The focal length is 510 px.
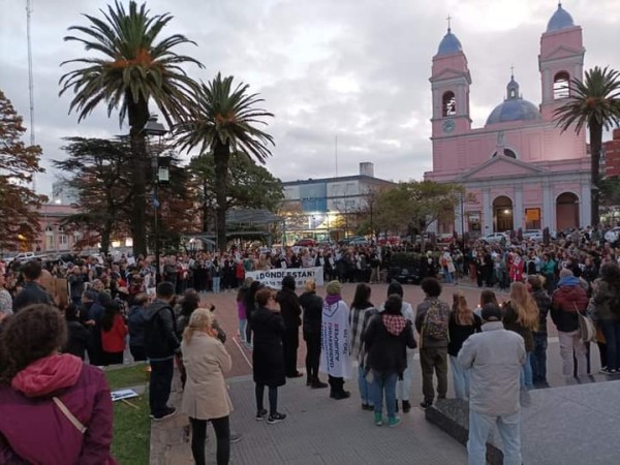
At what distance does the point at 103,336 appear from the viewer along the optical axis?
9.14 meters

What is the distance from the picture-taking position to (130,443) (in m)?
6.32

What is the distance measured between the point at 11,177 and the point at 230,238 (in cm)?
2122

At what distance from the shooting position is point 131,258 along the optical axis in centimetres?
2436

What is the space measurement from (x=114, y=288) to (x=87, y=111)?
1323 centimetres

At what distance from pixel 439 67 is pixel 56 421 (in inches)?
3066

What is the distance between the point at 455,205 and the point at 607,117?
16045 mm

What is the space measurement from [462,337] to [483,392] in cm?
250

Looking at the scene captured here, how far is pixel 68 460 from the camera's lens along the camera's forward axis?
2486 mm

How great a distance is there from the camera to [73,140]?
35.1 metres

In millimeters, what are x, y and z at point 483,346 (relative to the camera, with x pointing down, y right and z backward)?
(1069, 1620, -4770)

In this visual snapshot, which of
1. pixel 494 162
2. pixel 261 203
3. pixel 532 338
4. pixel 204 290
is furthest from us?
pixel 494 162

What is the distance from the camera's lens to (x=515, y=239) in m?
40.0

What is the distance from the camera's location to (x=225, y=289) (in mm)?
24344

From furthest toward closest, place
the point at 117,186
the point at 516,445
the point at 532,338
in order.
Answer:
the point at 117,186 > the point at 532,338 > the point at 516,445

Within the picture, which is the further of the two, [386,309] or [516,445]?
[386,309]

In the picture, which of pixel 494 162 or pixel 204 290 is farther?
pixel 494 162

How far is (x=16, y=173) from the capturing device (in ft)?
100

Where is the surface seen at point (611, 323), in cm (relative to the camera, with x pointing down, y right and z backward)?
(149, 491, -830)

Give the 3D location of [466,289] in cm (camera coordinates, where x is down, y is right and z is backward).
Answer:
(246, 672, -2188)

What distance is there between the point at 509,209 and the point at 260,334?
6794 cm

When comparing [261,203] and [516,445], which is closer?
[516,445]

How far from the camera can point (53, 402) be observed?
96.7 inches
